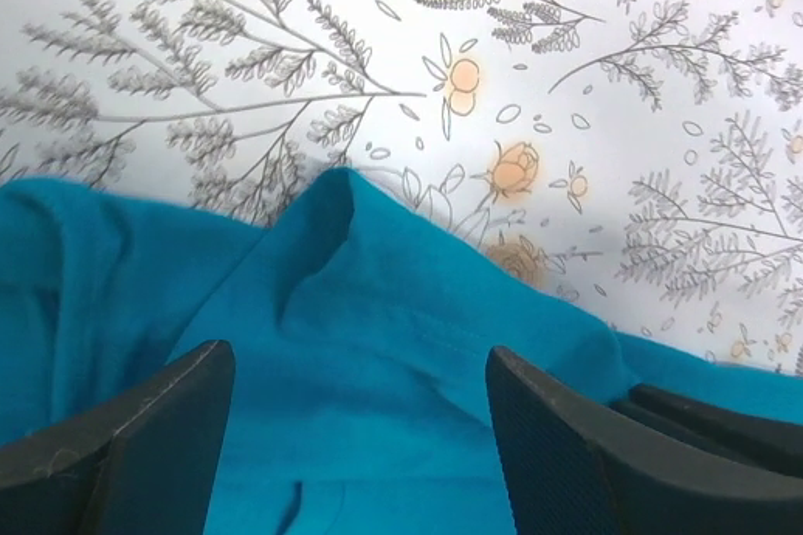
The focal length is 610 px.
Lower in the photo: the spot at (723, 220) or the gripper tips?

the gripper tips

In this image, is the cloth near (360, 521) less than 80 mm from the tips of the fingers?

no

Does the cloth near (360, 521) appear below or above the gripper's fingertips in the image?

below

